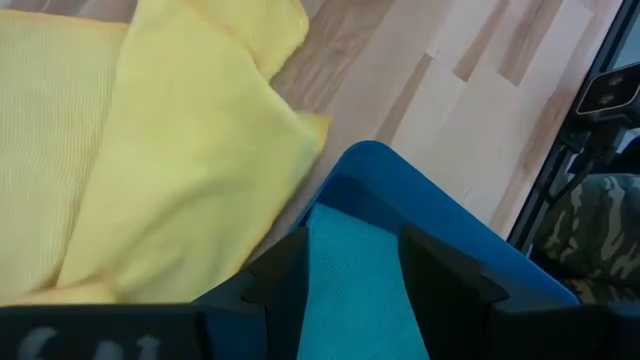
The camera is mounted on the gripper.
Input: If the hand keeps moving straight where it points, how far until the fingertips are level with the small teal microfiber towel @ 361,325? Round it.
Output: Approx. 9 centimeters
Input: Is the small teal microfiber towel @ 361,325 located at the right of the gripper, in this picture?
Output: Yes
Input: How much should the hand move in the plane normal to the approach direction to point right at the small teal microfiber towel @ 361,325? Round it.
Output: Right by 2 centimeters and down by 12 centimeters
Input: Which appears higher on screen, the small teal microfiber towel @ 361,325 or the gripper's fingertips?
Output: The gripper's fingertips
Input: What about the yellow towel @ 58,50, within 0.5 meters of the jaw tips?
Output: Yes
